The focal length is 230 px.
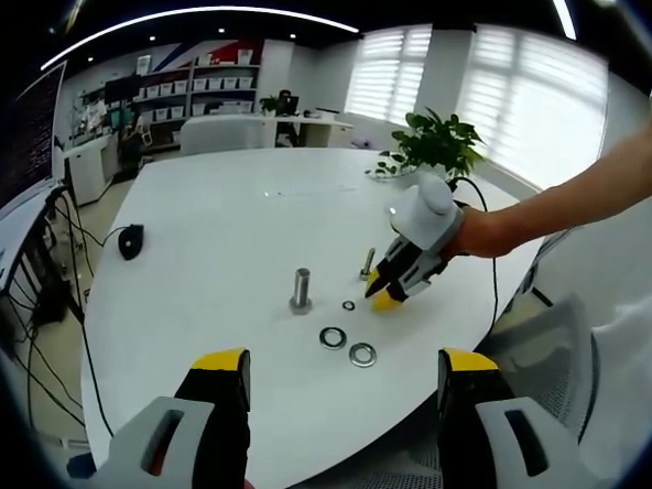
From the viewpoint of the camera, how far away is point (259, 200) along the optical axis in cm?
59.7

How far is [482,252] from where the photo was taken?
0.235 metres

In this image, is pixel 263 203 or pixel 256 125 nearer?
pixel 263 203

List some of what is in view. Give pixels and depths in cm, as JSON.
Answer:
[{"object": "small bolt", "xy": [367, 263], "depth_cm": 38.7}, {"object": "large bolt", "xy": [301, 291], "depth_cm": 30.1}, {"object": "potted plant", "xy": [436, 147], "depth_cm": 85.6}, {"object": "small washer", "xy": [348, 305], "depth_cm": 34.4}]

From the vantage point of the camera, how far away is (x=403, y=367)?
262 millimetres

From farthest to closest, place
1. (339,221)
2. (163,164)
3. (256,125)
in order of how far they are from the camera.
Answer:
(256,125)
(163,164)
(339,221)

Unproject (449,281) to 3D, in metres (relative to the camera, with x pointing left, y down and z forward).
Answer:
(-0.253, 0.075, 0.426)

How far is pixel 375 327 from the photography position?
1.033ft

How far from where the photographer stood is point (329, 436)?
18.1 centimetres

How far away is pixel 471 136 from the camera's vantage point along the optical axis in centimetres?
77.6

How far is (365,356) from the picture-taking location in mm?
274

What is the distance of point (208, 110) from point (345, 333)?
195.24 inches

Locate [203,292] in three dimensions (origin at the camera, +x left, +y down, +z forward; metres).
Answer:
(0.189, 0.072, 0.318)

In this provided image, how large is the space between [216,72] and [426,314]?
5141mm

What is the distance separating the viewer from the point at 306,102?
194.79 inches

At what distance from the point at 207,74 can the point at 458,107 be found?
4411mm

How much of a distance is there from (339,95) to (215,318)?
4.962m

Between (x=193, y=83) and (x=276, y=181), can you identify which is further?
(x=193, y=83)
